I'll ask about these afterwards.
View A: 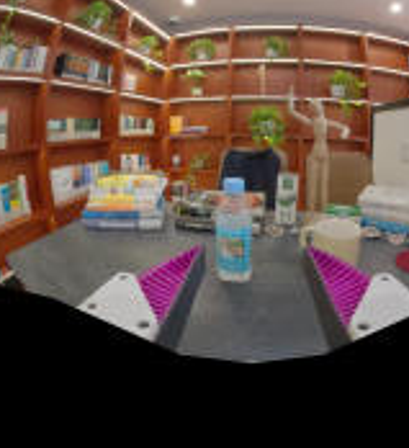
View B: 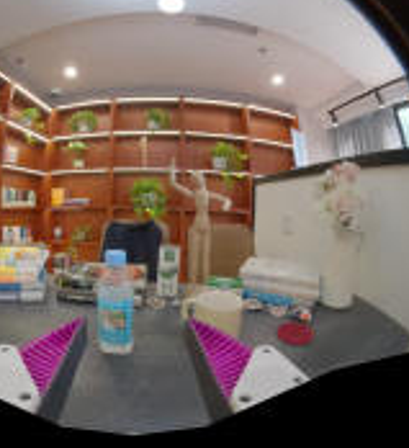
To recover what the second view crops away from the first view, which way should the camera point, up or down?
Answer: down
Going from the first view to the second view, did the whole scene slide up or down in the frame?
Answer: down
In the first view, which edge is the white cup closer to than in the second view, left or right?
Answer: right
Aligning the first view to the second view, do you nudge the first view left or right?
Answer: left
